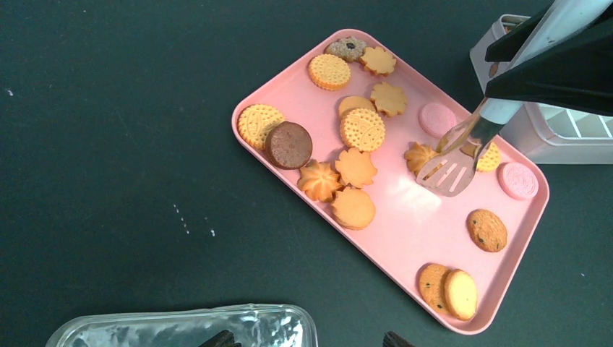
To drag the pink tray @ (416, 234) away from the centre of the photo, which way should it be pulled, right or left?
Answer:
right
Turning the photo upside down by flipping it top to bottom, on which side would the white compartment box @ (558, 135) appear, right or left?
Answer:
right
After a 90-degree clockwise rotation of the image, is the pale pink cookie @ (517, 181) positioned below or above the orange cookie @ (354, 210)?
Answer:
below
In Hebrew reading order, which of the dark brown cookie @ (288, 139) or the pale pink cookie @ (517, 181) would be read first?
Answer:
the pale pink cookie
